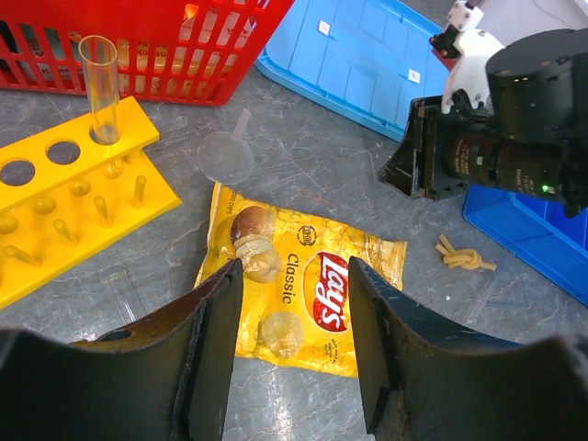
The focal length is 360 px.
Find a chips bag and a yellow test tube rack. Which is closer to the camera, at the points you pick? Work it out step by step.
Chips bag: at (303, 285), depth ≈ 37.6 cm
Yellow test tube rack: at (64, 197), depth ≈ 32.0 cm
Compare the depths: 32.0 < 37.6
Closer: yellow test tube rack
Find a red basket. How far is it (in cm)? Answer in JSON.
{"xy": [138, 55], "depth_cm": 30.8}
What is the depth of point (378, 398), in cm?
9.2
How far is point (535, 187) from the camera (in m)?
0.272
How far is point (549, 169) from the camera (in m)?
0.258
